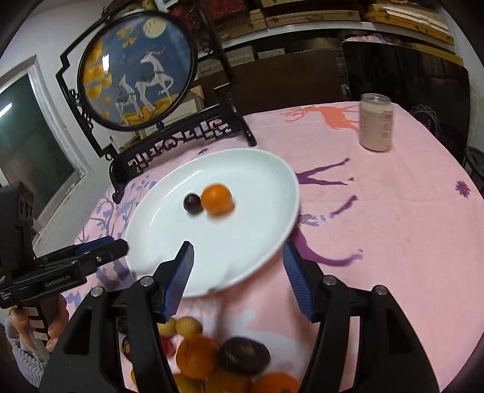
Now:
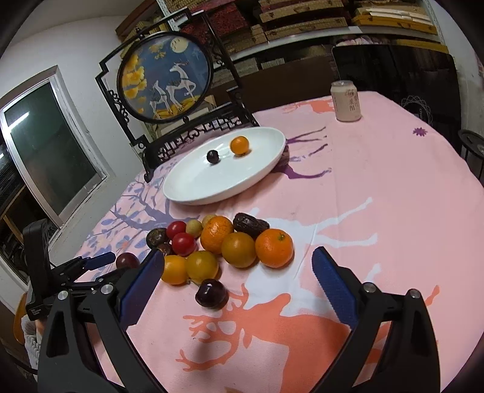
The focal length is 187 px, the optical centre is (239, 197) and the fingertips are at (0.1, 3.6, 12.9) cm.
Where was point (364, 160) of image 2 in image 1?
[406, 237]
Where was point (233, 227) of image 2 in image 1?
[218, 360]
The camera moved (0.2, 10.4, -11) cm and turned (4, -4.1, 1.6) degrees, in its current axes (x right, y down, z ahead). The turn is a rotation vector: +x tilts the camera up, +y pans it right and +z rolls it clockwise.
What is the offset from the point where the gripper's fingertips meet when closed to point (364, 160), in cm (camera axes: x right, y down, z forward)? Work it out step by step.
Same point in image 1: (406, 237)
Lens distortion: too large to triangulate
Depth ≈ 23.2 cm
Right of the camera ≈ 18.9 cm
Down from the camera ≈ -5.7 cm
Offset = (right, down, depth) − fingertips = (18.9, -5.7, 23.2) − (0.1, 3.6, 12.9) = (18.8, -9.3, 10.3) cm
Between the fingers? no
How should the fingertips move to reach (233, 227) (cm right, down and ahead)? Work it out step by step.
Same point in image 1: (218, 360)
Lens distortion: too large to triangulate
Depth ≈ 20.5 cm
Right of the camera = (x − centre x) × depth / focal length = (233 − 239) × 20.5 / 187 = -0.7 cm
Down from the camera = (y − centre y) × depth / focal length = (227 − 197) × 20.5 / 187 = 3.3 cm
Offset = (right, down, depth) − fingertips = (-0.7, 3.3, 20.5) − (0.1, 3.6, 12.9) = (-0.8, -0.3, 7.6) cm
Between the fingers? no
